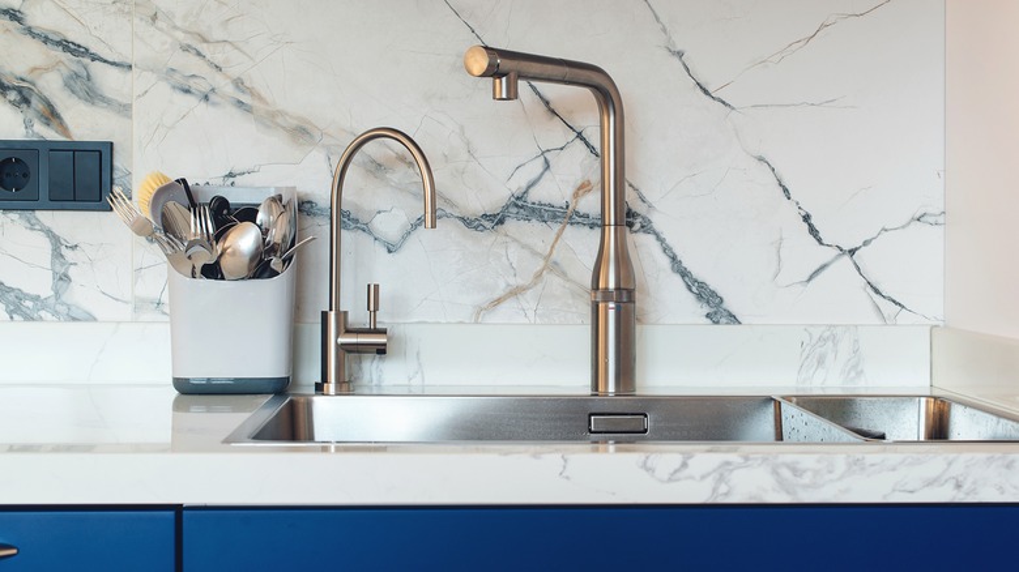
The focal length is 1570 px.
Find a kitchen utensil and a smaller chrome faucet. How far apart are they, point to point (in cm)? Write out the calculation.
Kitchen utensil: at (149, 230), depth ≈ 167.9 cm
Smaller chrome faucet: at (339, 317), depth ≈ 174.8 cm
Offset across the image ≈ 21.6 cm
Depth offset = 174.8 - 167.9 = 6.9 cm
Total distance = √(offset across the image² + depth offset²) = √(21.6² + 6.9²) = 22.7 cm
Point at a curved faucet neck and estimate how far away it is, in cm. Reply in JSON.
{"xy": [340, 195], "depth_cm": 174.5}
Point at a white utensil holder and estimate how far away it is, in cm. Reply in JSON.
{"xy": [233, 323], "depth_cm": 171.0}
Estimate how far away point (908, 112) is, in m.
1.849
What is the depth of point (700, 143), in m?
1.839
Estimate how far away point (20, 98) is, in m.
1.812
